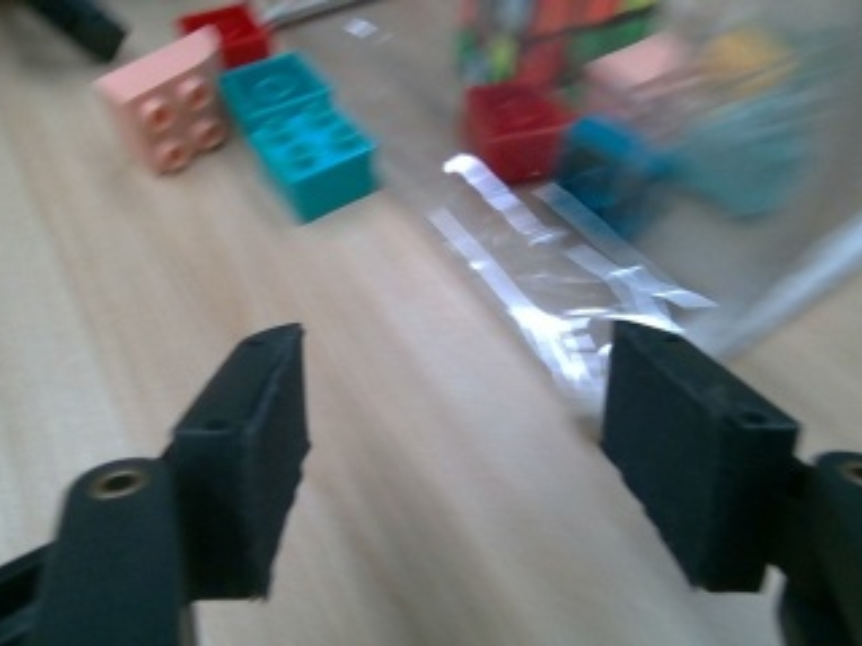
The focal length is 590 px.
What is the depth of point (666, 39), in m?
0.206
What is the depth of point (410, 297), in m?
0.182
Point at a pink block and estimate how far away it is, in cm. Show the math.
Pixel: (157, 92)
Edges: (121, 133), (215, 86)
Span in the image = √((215 - 121)² + (133 - 86)²) = 105 px
Physical span ≈ 3.6 cm
Distance from the camera = focal length × physical span / span in the image = 590 × 3.6 / 105 = 20.2 cm
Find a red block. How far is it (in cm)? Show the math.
Pixel: (515, 125)
Edges: (518, 84), (518, 181)
Span in the image = 181 - 84 = 97 px
Physical span ≈ 3.5 cm
Distance from the camera = focal length × physical span / span in the image = 590 × 3.5 / 97 = 21.3 cm
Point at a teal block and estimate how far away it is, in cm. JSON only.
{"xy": [311, 146], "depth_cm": 18.9}
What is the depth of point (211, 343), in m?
0.172
